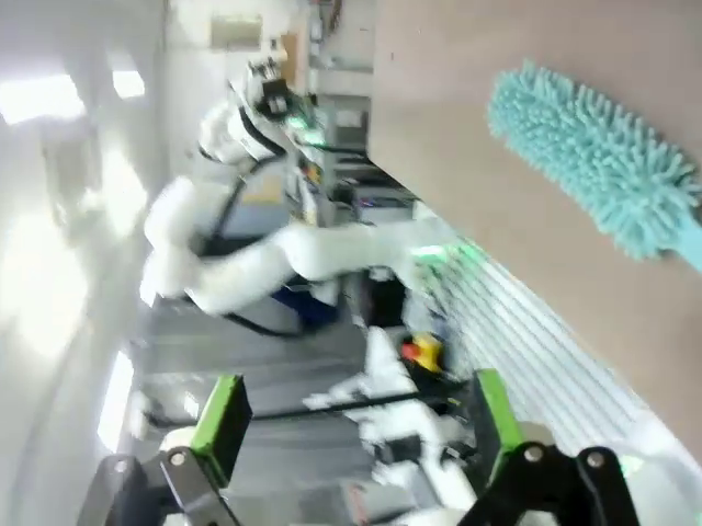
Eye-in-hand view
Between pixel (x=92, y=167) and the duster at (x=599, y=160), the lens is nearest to the duster at (x=599, y=160).
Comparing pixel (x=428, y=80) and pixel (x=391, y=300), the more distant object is pixel (x=391, y=300).
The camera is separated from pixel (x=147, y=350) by 13 ft.
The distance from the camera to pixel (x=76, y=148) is 8 ft.
